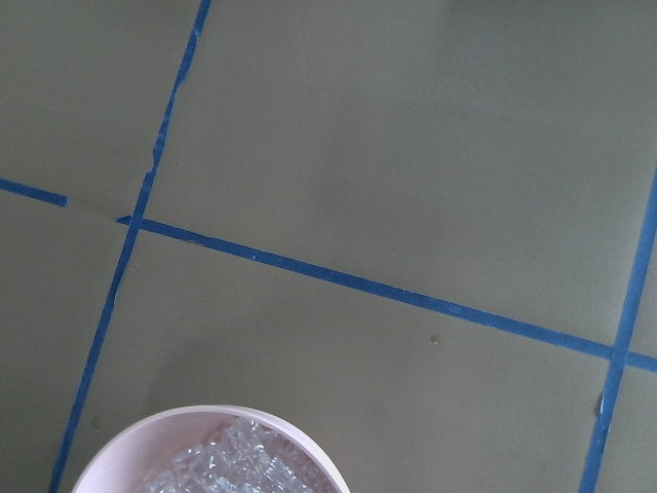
[request] For this image, determine the depth of the spot at pixel [362, 447]. Roughly is fine.
[reply] about 37 cm
[request] For this image, determine the depth of the spot at pixel [554, 69]. Roughly is fine.
[reply] about 38 cm
[request] For this image, determine the depth of the spot at pixel [590, 42]. Roughly is fine.
[reply] about 38 cm
[request] For this image, determine the depth of the spot at pixel [149, 228]. Roughly is fine.
[reply] about 42 cm
